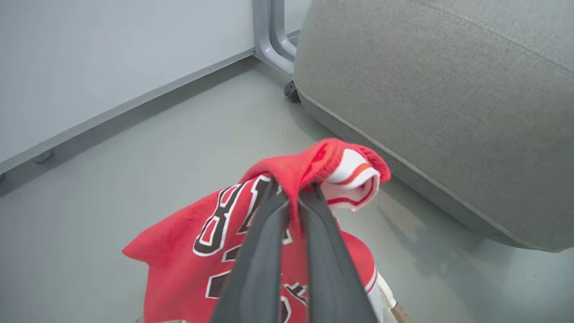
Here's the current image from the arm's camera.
The camera is separated from the point at column 204, row 126 by 54cm.
The z-distance from the camera to the point at column 334, row 242 is 7cm.
The image puts the point at column 473, row 162 at a depth of 31cm.
Depth comparison of the point at column 432, row 152 and the point at column 249, row 109: the farther is the point at column 249, row 109.
The z-distance from the camera to the point at column 275, row 102 is 62cm.
The point at column 256, row 136 has a depth from the camera of 54cm.
The real-world distance between the point at column 249, row 109 and the point at column 275, row 102 is approximately 8cm.
